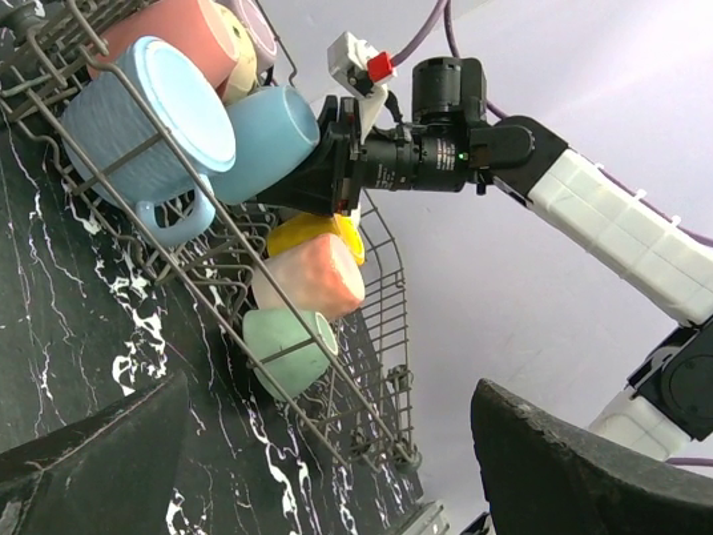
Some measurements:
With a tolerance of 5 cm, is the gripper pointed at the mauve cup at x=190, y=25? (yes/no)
no
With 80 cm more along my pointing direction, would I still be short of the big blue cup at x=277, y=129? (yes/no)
no
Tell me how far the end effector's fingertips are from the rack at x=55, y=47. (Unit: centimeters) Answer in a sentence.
It measures 31.9 cm.
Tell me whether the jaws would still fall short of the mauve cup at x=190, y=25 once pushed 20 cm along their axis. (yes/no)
yes
